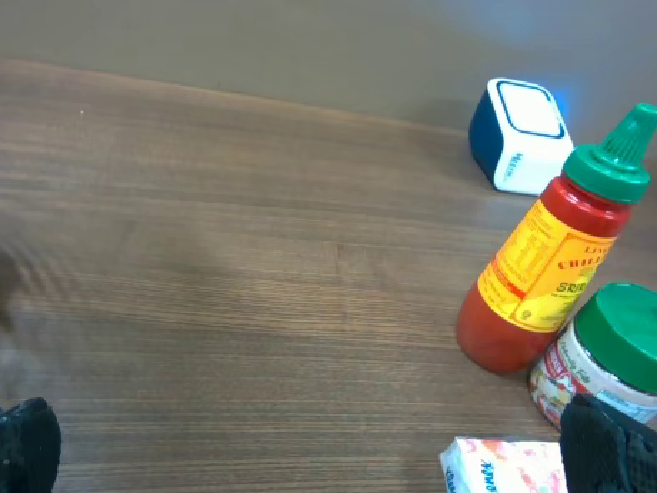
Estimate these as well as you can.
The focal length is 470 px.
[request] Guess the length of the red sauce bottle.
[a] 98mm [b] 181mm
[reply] b
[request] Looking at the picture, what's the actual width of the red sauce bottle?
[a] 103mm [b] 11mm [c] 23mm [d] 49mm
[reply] d
